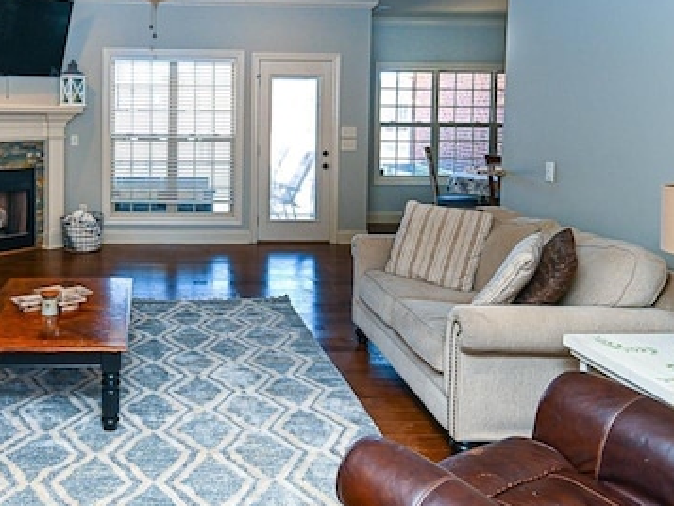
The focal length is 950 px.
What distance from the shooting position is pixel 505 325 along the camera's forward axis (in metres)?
3.76

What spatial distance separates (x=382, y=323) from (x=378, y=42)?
24.3ft

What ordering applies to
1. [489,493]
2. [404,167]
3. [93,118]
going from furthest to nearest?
[404,167], [93,118], [489,493]

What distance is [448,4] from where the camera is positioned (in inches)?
421

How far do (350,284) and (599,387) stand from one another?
17.8 ft

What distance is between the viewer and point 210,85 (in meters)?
10.3

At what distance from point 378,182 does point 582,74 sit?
6.96 meters

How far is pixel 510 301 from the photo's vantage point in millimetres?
4008

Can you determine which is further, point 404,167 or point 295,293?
point 404,167

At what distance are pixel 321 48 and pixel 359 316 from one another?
17.3 feet

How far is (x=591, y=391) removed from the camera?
8.71 ft

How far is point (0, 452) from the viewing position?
379 centimetres

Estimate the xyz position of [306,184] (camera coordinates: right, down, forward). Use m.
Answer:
(-0.34, -0.77, 10.66)

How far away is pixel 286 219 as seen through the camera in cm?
1065

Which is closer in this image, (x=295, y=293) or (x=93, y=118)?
(x=295, y=293)

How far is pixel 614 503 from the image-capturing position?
238cm

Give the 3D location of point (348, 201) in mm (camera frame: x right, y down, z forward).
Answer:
(122, -577, 10664)

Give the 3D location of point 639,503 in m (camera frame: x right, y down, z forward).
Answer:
(0.75, 0.62, 2.38)

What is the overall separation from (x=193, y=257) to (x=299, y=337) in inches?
143

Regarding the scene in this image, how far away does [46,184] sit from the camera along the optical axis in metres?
9.86

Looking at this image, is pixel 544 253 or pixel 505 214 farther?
pixel 505 214

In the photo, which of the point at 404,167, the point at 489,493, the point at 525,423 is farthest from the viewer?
the point at 404,167

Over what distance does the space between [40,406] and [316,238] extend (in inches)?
254
